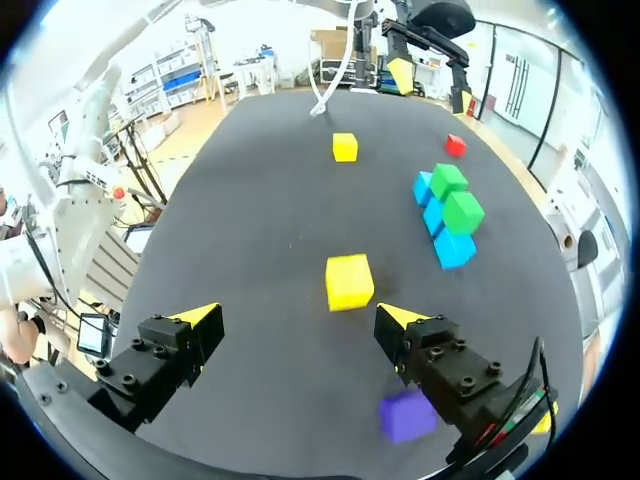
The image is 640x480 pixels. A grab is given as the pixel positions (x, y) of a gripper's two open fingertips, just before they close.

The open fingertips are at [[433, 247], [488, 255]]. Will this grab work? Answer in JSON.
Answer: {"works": false, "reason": "slips"}

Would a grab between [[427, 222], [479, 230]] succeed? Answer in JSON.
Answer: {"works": true}

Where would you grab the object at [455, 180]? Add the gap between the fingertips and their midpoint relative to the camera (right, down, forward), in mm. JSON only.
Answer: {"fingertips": [[420, 211], [482, 229]], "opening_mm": 80, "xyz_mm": [149, -12, 175]}

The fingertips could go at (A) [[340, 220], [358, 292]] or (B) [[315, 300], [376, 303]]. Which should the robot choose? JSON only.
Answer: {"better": "B", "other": "finger_hits_object"}

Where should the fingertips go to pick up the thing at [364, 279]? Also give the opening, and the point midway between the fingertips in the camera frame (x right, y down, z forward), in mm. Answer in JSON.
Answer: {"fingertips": [[313, 291], [376, 284]], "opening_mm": 53, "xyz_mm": [32, 45, 163]}

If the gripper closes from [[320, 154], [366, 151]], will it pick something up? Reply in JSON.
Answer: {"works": true}

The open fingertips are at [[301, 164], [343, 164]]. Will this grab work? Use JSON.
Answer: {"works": false, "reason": "misses"}

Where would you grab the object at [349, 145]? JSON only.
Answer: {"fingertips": [[325, 151], [361, 151]]}

